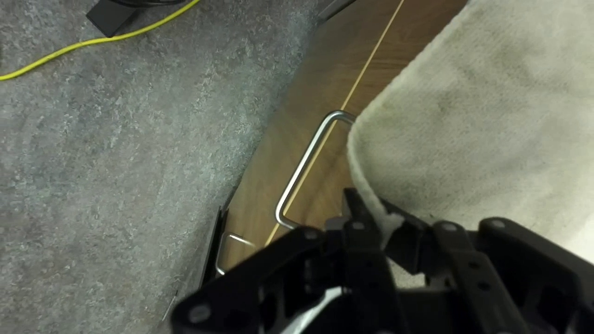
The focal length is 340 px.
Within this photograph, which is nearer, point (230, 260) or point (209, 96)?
point (230, 260)

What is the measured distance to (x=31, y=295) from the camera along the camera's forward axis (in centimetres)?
118.5

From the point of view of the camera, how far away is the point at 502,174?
164 mm

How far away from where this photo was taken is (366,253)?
103 mm

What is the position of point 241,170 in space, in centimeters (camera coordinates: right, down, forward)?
(-18.6, 1.2, 111.6)

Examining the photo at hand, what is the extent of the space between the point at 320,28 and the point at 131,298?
111.6 cm

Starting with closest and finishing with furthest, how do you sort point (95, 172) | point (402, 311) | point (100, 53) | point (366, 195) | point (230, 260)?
point (402, 311), point (366, 195), point (230, 260), point (100, 53), point (95, 172)

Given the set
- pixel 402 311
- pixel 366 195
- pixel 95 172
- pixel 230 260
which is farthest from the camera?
pixel 95 172

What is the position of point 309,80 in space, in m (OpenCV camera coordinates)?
(0.021, -0.166, 0.653)

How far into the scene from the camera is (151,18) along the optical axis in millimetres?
957

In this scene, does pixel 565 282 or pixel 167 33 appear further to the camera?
pixel 167 33

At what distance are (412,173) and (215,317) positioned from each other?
11.2 centimetres

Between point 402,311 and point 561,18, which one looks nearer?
point 402,311

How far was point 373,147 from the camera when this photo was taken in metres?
0.165

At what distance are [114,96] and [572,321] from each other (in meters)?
1.137

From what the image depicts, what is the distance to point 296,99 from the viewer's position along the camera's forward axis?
27.62 inches

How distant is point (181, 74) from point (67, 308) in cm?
93.5

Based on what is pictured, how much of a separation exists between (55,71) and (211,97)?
0.438m

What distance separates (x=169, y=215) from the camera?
1.139 m

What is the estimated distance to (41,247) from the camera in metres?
1.135

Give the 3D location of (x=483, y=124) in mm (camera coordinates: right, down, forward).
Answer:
(87, -20, 159)

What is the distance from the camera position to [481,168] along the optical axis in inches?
6.37

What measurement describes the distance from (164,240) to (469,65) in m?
1.180
